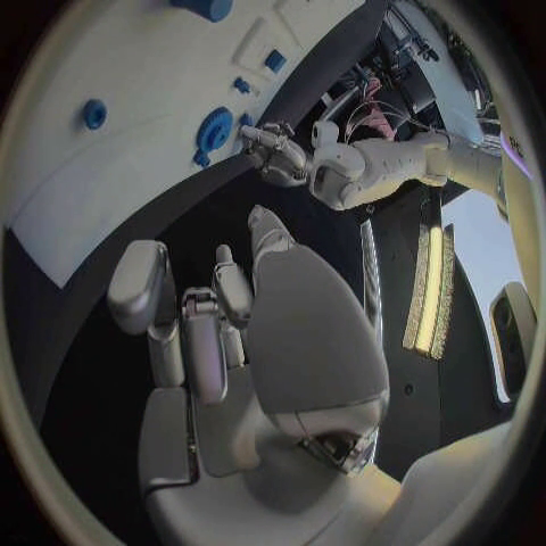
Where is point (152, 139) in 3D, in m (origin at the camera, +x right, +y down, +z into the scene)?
(-0.115, -0.106, 0.103)

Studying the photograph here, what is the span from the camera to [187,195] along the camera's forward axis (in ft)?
0.912

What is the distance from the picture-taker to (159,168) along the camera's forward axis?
0.144 m

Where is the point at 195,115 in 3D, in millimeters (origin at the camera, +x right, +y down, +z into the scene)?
(-86, -146, 129)

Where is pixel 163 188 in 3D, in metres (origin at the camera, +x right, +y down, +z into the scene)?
(-0.153, -0.098, 0.177)

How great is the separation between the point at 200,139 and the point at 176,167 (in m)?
0.047

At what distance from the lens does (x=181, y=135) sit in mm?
136

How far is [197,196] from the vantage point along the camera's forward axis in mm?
327

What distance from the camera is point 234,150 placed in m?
0.304

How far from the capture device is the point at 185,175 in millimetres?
208

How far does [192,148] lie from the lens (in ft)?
0.568

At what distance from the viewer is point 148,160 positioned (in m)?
0.118

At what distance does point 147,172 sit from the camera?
5.03 inches
